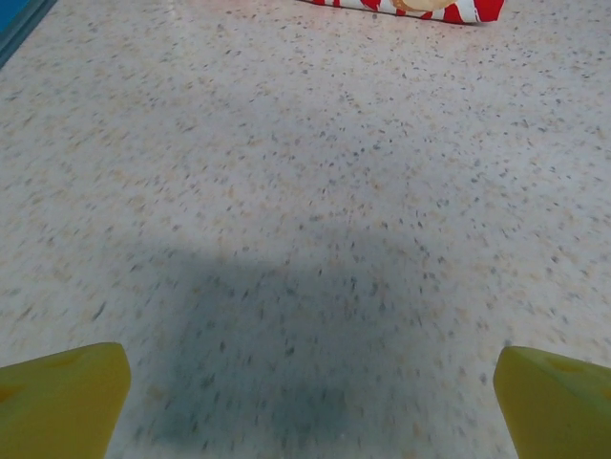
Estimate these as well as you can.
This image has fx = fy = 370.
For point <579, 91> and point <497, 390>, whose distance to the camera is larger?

Point <579, 91>

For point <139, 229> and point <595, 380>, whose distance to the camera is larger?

Point <139, 229>

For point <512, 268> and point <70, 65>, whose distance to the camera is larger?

Point <70, 65>

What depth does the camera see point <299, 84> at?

8.7 in

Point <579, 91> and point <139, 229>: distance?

10.2 in

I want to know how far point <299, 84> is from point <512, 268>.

6.0 in

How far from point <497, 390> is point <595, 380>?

1.0 in

